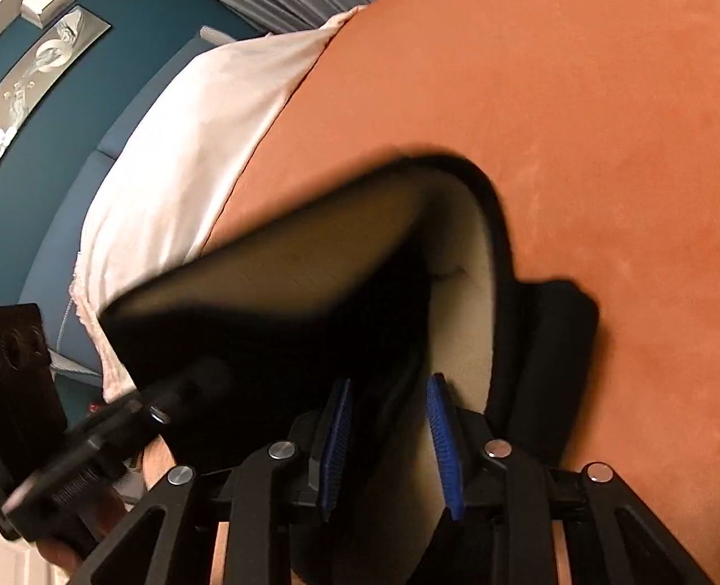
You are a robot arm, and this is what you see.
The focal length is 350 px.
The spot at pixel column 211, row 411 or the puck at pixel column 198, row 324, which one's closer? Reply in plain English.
The camera can't see the puck from here.
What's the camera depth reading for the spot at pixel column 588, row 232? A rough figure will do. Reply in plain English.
About 125mm from the camera.
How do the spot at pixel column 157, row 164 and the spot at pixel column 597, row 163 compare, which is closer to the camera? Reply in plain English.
Pretty sure it's the spot at pixel column 597, row 163.
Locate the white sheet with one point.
column 184, row 155
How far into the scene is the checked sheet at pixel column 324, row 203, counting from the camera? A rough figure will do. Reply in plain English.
I don't see the checked sheet anywhere in the frame.
